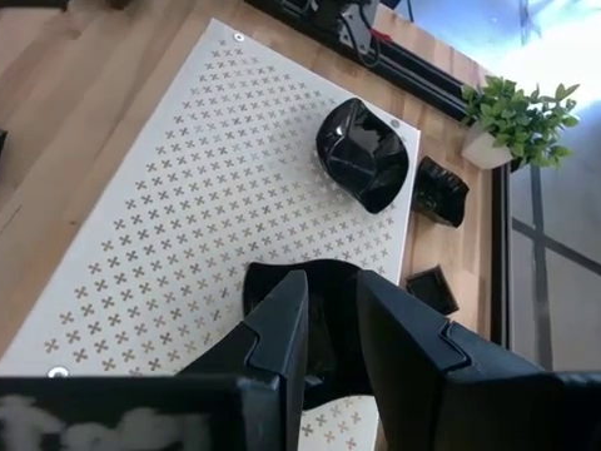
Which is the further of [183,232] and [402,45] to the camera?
[402,45]

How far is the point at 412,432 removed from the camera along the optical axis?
0.235 feet

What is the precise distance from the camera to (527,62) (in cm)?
279.7

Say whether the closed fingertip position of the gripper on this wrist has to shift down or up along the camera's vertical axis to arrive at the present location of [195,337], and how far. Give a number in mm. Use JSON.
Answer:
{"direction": "down", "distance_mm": 52}

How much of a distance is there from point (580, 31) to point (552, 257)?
2.50m

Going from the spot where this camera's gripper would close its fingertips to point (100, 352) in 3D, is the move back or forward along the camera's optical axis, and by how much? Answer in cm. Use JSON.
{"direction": "forward", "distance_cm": 12.2}

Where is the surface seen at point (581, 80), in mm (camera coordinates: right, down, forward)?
(2109, -1086, 3010)

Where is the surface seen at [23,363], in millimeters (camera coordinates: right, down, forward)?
(-147, 73, 215)

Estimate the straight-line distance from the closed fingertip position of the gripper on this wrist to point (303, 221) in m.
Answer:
0.21

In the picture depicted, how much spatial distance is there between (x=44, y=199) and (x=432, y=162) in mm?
486

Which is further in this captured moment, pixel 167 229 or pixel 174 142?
pixel 174 142

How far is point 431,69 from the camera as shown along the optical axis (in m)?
0.71

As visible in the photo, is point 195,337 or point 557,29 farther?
point 557,29

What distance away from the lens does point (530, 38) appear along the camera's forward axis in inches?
117.18

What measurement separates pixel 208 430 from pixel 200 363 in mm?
26

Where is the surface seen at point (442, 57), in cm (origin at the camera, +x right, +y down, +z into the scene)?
(27.0, -32.1, 76.9)

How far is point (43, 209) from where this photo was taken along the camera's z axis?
0.39 meters

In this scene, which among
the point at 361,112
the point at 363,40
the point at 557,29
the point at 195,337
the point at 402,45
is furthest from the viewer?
the point at 557,29

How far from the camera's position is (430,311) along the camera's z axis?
0.08 m

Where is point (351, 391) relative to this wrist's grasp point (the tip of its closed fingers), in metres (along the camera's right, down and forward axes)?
(0.019, 0.081, 0.134)

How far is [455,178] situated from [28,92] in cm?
54.7

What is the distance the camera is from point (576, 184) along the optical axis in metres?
2.41

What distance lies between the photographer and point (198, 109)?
1.056ft

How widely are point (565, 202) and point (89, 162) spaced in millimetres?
2537

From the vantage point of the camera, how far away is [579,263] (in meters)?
2.11

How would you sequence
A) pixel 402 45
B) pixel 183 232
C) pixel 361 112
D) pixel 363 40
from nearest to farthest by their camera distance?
pixel 183 232
pixel 361 112
pixel 363 40
pixel 402 45

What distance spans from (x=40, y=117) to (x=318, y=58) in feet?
1.29
